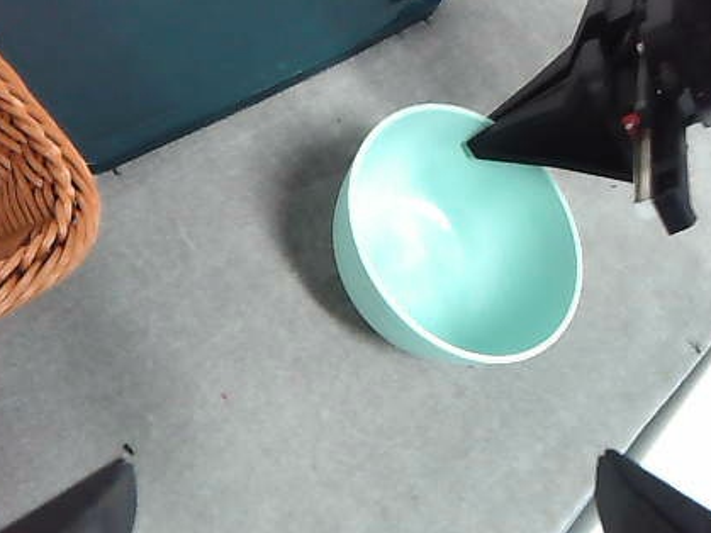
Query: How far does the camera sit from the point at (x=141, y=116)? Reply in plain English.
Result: The z-distance from the camera to the point at (x=141, y=116) is 35.5 cm.
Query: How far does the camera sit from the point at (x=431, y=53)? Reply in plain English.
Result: The z-distance from the camera to the point at (x=431, y=53) is 45.3 cm.
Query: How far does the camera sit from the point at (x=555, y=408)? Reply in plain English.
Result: The z-distance from the camera to the point at (x=555, y=408) is 38.8 cm.
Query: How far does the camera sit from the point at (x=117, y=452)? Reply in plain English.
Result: The z-distance from the camera to the point at (x=117, y=452) is 29.7 cm.
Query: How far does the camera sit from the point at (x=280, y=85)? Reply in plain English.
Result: The z-distance from the camera to the point at (x=280, y=85) is 39.4 cm.
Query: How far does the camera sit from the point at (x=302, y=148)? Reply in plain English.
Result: The z-distance from the camera to the point at (x=302, y=148) is 38.9 cm.
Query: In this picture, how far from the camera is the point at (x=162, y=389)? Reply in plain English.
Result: From the look of it, the point at (x=162, y=389) is 31.3 cm from the camera.
